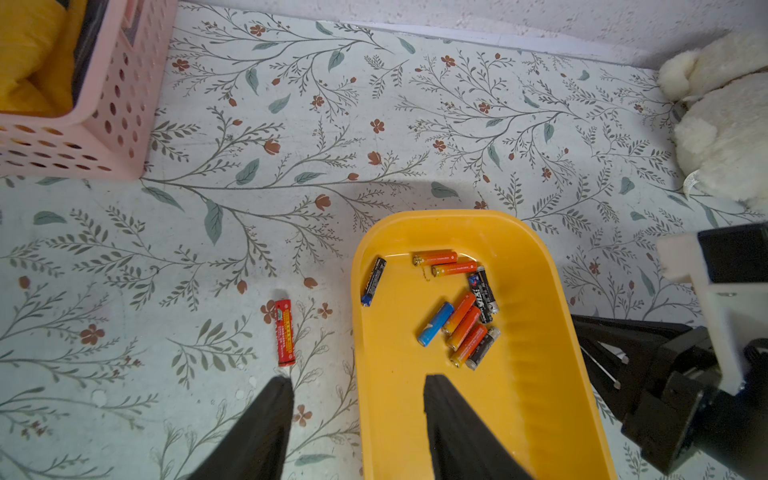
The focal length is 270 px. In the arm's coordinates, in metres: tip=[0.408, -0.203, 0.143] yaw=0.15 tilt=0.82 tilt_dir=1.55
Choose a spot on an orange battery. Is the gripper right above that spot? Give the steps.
Orange battery: at (468, 301)
Spot straight below the gripper: (336, 358)
Offset right in the picture ≈ 0.120 m
Offset up in the picture ≈ 0.045 m
Picture right, in the arm's axes = (cos(yaw), sin(yaw)) = (cos(0.15), sin(0.15)) = (0.989, 0.149)
Picture up, in the arm's axes = (-sin(yaw), cos(yaw)) = (-0.149, 0.989)
Move = offset right × picture right + offset up × picture up = 0.120 × (0.989, 0.149) + 0.045 × (-0.149, 0.989) = (0.112, 0.062) m
New position = tip + move = (0.408, -0.203) + (0.112, 0.062) = (0.520, -0.141) m
Distance to move = √(0.112² + 0.062²) = 0.128 m
Lined up (within 0.02 m)? 0.128 ≥ 0.02, so no
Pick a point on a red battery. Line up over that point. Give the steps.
Red battery: at (286, 357)
Spot straight below the gripper: (336, 358)
Offset right in the picture ≈ -0.040 m
Offset up in the picture ≈ 0.003 m
Picture right, in the arm's axes = (cos(yaw), sin(yaw)) = (cos(0.15), sin(0.15)) = (0.989, 0.149)
Picture up, in the arm's axes = (-sin(yaw), cos(yaw)) = (-0.149, 0.989)
Move = offset right × picture right + offset up × picture up = -0.040 × (0.989, 0.149) + 0.003 × (-0.149, 0.989) = (-0.040, -0.003) m
New position = tip + move = (0.408, -0.203) + (-0.040, -0.003) = (0.368, -0.206) m
Distance to move = √((-0.040)² + (-0.003)²) = 0.040 m
Already lined up (within 0.02 m)? 0.040 ≥ 0.02, so no
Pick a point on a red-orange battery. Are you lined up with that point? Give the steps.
Red-orange battery: at (478, 332)
Spot straight below the gripper: (336, 358)
Offset right in the picture ≈ 0.126 m
Offset up in the picture ≈ 0.018 m
Picture right, in the arm's axes = (cos(yaw), sin(yaw)) = (cos(0.15), sin(0.15)) = (0.989, 0.149)
Picture up, in the arm's axes = (-sin(yaw), cos(yaw)) = (-0.149, 0.989)
Move = offset right × picture right + offset up × picture up = 0.126 × (0.989, 0.149) + 0.018 × (-0.149, 0.989) = (0.122, 0.037) m
New position = tip + move = (0.408, -0.203) + (0.122, 0.037) = (0.530, -0.166) m
Distance to move = √(0.122² + 0.037²) = 0.127 m
Lined up (within 0.02 m)? 0.127 ≥ 0.02, so no
